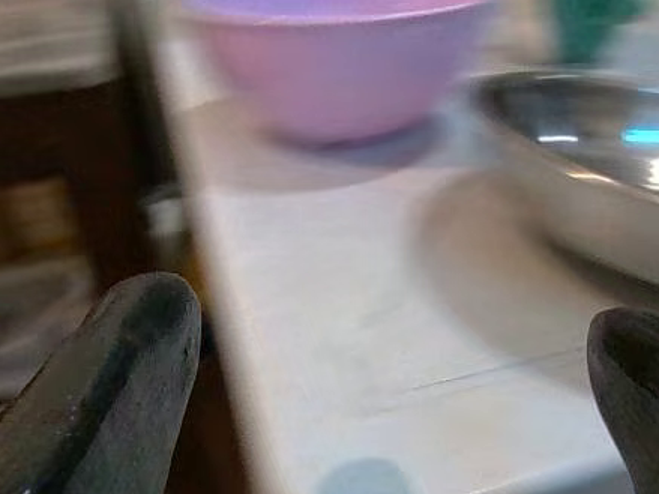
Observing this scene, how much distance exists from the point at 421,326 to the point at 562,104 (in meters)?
0.135

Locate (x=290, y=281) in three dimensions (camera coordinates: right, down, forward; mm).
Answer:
(-12, 11, 194)

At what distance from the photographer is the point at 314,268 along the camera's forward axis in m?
0.200

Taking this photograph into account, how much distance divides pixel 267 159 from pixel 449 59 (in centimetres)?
9.0

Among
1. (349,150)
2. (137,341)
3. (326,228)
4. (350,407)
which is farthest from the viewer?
(349,150)

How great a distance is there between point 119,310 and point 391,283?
11.9 cm

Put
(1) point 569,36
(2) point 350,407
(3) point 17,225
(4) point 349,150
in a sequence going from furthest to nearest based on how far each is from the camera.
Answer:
(3) point 17,225 → (1) point 569,36 → (4) point 349,150 → (2) point 350,407

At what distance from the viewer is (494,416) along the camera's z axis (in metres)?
0.141

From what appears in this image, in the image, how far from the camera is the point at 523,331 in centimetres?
16.8

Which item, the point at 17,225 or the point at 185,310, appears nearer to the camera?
the point at 185,310

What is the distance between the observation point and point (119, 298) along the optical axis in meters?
0.087

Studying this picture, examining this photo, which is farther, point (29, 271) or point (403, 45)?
point (29, 271)

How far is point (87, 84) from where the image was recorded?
0.459 m

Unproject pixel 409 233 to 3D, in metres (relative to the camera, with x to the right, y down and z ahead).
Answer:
(0.029, -0.005, 0.216)

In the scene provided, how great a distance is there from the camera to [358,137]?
278mm

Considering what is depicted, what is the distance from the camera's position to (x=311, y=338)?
0.170 meters

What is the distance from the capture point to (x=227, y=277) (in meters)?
0.201

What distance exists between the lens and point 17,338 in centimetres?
86.6

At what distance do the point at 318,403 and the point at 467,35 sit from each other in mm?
166

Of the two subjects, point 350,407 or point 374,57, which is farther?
point 374,57

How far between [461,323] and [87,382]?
0.407ft

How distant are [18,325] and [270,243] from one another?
0.802 metres

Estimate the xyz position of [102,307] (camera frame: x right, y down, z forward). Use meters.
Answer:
(-0.032, 0.008, 0.085)
